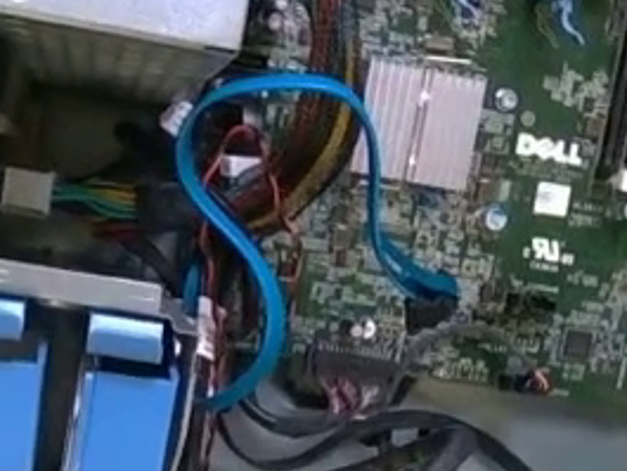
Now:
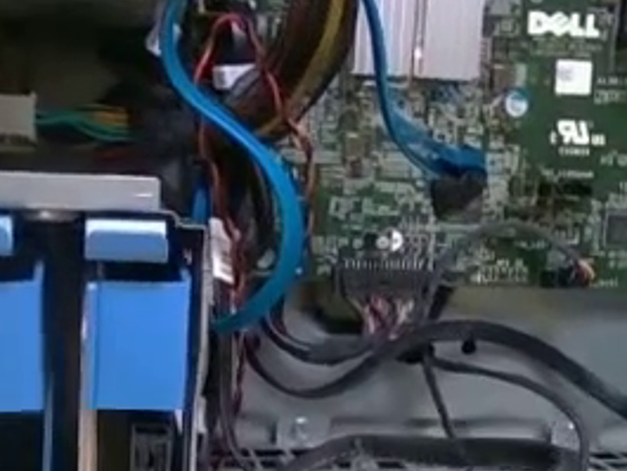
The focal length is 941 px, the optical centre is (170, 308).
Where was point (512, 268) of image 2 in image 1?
[473, 368]
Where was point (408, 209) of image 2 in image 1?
[384, 301]
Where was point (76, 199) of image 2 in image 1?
[84, 295]
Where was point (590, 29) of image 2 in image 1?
[573, 157]
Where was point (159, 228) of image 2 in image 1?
[157, 331]
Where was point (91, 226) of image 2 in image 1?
[95, 322]
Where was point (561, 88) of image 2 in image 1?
[540, 208]
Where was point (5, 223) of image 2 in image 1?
[18, 309]
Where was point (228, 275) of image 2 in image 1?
[210, 353]
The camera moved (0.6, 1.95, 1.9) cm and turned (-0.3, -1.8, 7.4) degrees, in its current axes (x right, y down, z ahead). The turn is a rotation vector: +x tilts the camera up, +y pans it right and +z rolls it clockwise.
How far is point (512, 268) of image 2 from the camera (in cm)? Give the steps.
Same point in image 1: (473, 368)
Lens distortion: small
Corrected for the turn = (473, 368) rotated by (0.3, 1.8, -7.4) degrees = (511, 322)
Disparity in y = 322 − 268 = 54 px
Pixels from centre = 322 − 308 = 14 px
Depth = (focal length × move down − pixels from centre × move ahead) / disparity = (941 × 1.95 − 14 × 1.9) / 54 = (1834.95 − 26.6) / 54 = 1808.35 / 54 = 33.5 cm
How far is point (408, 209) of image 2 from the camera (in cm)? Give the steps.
Same point in image 1: (384, 301)
Lens distortion: small
Corrected for the turn = (384, 301) rotated by (0.3, 1.8, -7.4) degrees = (412, 266)
Disparity in y = 266 − 209 = 57 px
Pixels from centre = 266 − 308 = -42 px
Depth = (focal length × move down − pixels from centre × move ahead) / disparity = (941 × 1.95 − (-42) × 1.9) / 57 = (1834.95 − (-79.8)) / 57 = 1914.75 / 57 = 33.6 cm
